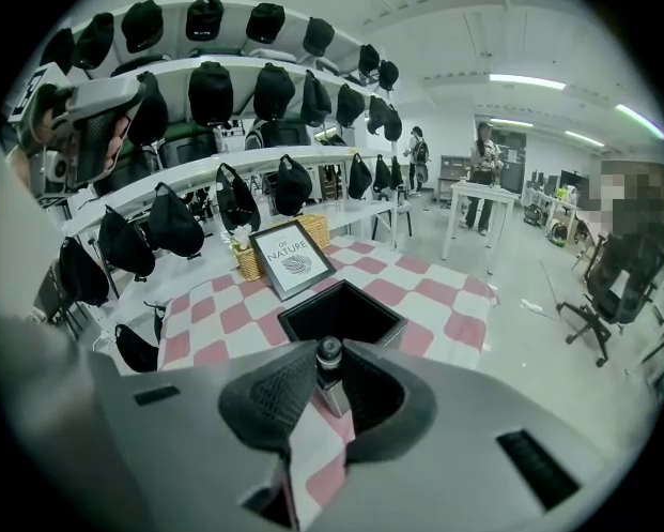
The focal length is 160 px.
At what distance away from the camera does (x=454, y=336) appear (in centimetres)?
21.3

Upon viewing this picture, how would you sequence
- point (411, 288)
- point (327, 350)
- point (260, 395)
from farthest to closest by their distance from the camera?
point (411, 288)
point (327, 350)
point (260, 395)

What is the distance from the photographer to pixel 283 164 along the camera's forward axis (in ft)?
1.82

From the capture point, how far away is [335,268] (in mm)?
403

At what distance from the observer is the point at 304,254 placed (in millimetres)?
407

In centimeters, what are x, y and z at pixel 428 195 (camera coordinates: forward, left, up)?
(389.9, -269.8, 196.0)

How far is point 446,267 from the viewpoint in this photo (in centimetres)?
142.2

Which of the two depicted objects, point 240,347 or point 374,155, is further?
point 374,155

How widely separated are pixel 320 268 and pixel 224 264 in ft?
1.31

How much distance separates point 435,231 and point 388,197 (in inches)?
53.90

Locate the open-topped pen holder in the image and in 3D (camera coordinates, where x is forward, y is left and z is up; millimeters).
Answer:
(341, 313), at (191, -12, -57)

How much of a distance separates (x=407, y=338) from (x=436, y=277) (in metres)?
0.19

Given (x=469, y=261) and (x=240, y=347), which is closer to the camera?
(x=240, y=347)

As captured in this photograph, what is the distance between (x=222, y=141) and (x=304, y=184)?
47.7 centimetres

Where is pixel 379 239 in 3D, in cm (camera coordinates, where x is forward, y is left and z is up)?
(212.7, -64.1, 36.3)

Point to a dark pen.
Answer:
[330, 374]

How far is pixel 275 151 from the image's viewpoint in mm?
544

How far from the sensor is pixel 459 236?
6.472 feet

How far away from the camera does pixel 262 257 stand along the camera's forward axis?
375 mm
